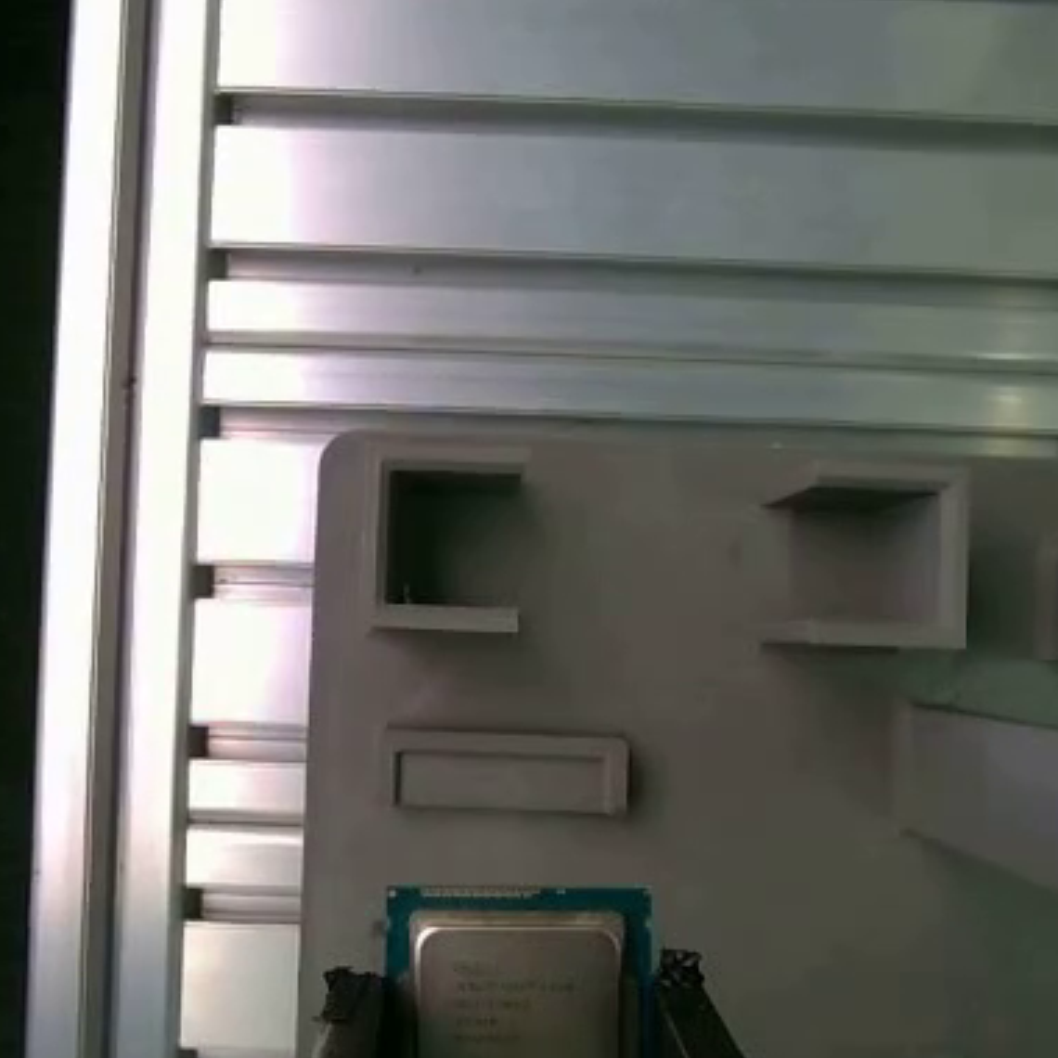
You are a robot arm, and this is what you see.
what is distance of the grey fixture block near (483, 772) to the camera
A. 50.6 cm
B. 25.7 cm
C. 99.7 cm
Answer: B.
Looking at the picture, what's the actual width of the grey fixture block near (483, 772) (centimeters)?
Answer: 1.8 cm
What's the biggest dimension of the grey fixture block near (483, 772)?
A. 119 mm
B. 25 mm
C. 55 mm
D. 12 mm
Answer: C.
